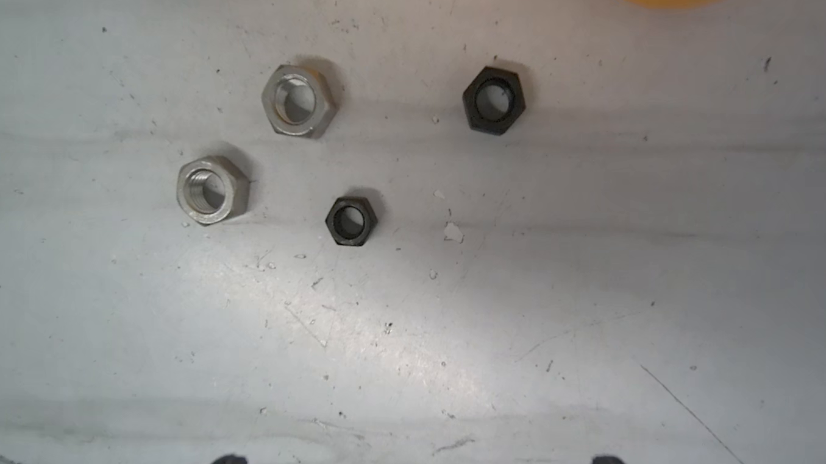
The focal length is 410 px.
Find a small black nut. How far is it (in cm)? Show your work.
Position in the image: (350, 221)
Endpoints: (337, 244), (363, 198)
Size in the image = sqrt((363 - 337)^2 + (244 - 198)^2) = 53 px
Real size ≈ 2.0 cm
Distance from the camera = focal length * real size / size in the image = 410 * 2.0 / 53 = 15.5 cm
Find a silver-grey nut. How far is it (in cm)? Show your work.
Position in the image: (297, 97)
Endpoints: (262, 94), (336, 109)
Size in the image = sqrt((336 - 262)^2 + (109 - 94)^2) = 76 px
Real size ≈ 2.8 cm
Distance from the camera = focal length * real size / size in the image = 410 * 2.8 / 76 = 15.1 cm
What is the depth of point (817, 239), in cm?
15.9
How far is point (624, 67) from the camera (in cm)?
15.3
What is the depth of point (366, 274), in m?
0.173
